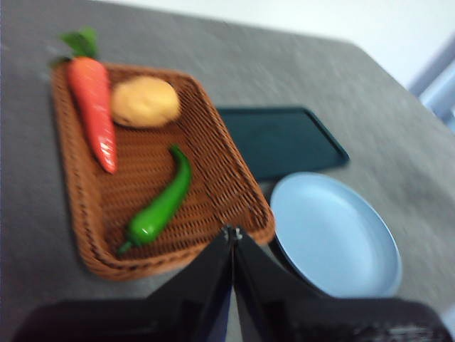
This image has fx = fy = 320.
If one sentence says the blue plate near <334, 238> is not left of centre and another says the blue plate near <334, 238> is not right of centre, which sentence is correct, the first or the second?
The first

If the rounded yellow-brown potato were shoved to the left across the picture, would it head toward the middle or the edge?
The edge

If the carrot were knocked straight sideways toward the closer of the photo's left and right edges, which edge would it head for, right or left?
Left

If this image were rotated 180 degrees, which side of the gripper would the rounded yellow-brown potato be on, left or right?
Right

